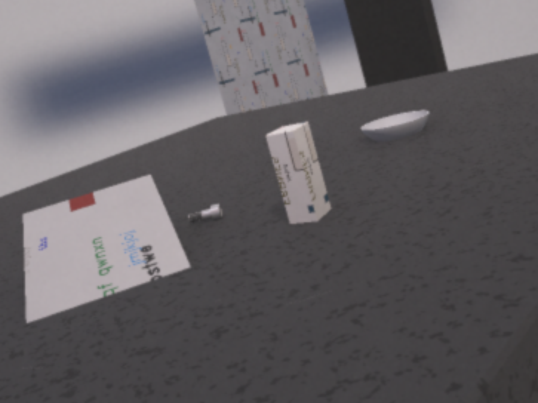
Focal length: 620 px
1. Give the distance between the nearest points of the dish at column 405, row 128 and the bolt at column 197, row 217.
~20.3 cm.
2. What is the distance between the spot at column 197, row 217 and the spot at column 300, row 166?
~12.1 cm.
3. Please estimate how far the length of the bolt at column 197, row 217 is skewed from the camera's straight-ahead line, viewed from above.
~83 deg.
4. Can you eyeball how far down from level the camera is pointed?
~13 deg.
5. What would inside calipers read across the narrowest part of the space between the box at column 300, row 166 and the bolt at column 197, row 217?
~7.7 cm.
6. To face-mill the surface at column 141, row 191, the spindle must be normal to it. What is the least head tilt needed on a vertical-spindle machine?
~21 deg.
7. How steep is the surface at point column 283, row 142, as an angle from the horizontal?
~90 deg.
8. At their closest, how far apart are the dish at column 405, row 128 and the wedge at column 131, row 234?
~23.8 cm.
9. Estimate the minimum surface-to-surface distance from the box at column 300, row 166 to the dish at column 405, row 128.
~20.3 cm.
